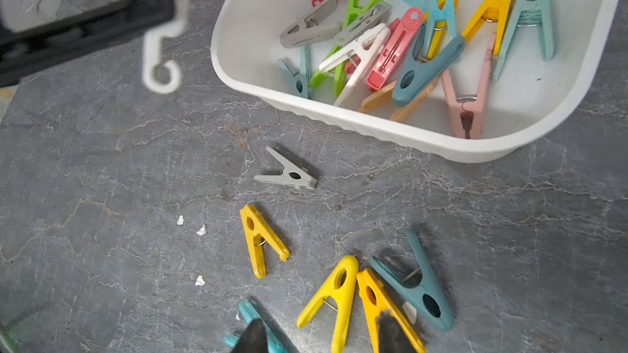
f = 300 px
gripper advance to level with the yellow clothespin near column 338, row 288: 9.0 centimeters
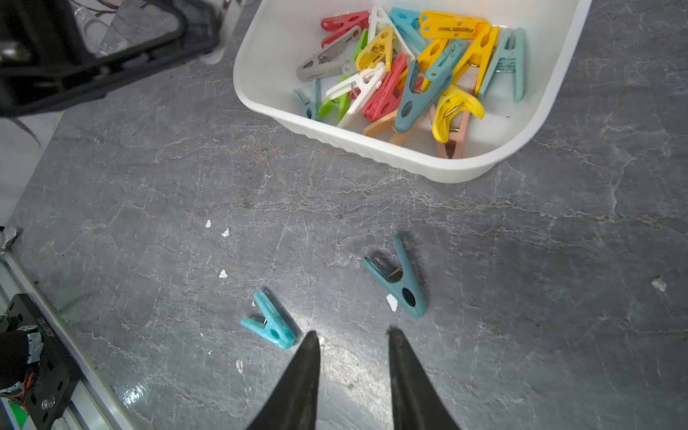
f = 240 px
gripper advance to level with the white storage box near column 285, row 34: 22.9 centimeters
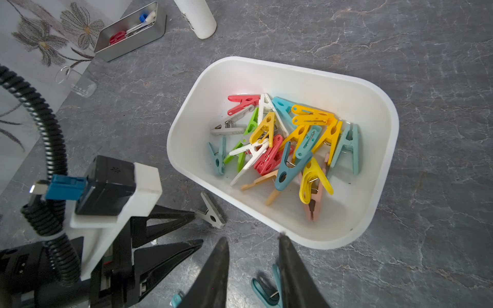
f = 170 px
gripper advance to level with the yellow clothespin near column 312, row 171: 10.9 centimeters
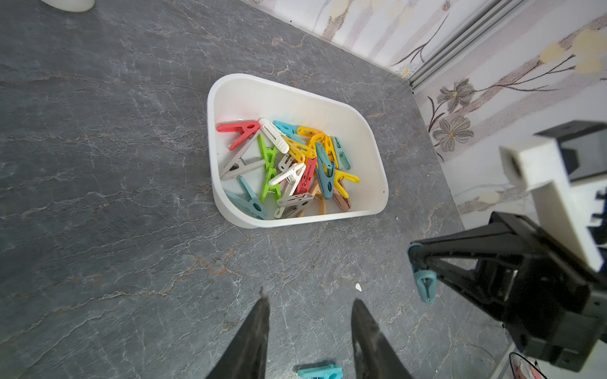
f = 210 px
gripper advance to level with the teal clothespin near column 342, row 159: 28.6 centimeters
